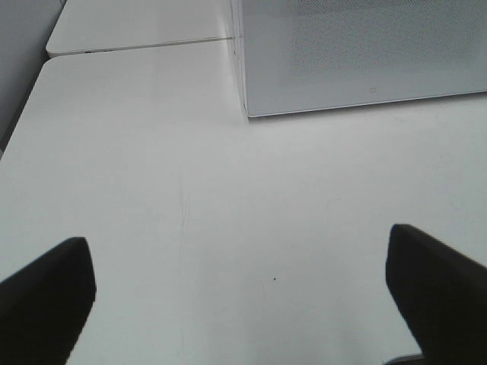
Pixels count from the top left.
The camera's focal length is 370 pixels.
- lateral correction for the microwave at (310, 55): right
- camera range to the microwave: 18 in
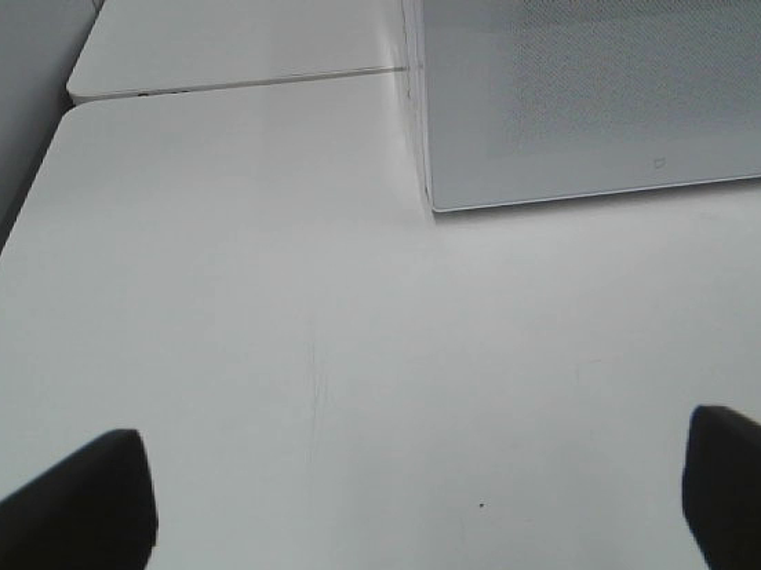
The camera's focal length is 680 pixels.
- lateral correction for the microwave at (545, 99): right
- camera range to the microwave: 18 in
